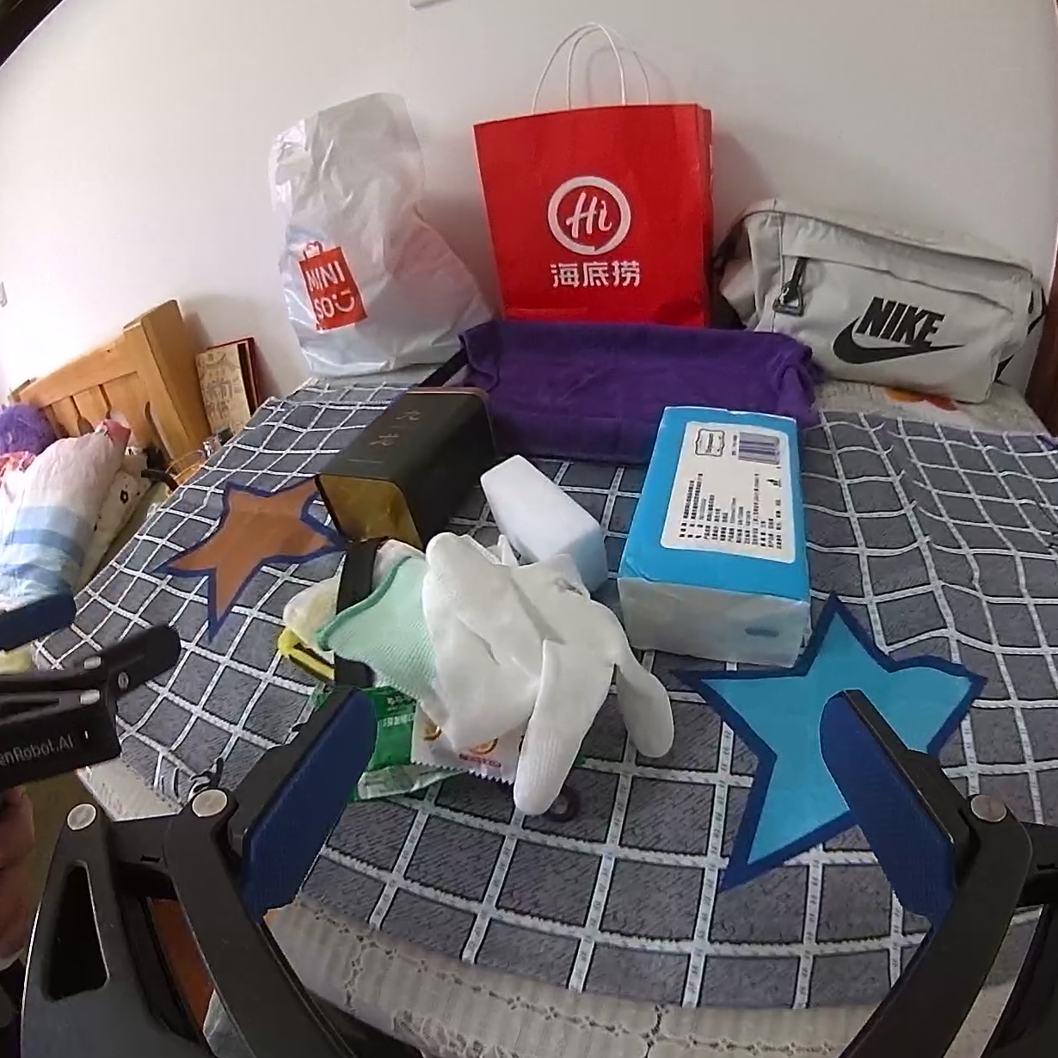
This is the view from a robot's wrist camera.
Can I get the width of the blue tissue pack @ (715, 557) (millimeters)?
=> around 86 mm
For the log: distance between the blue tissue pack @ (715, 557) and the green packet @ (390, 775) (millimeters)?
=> around 180 mm
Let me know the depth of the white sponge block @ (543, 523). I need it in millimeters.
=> around 276 mm
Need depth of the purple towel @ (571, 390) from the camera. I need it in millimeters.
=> around 483 mm
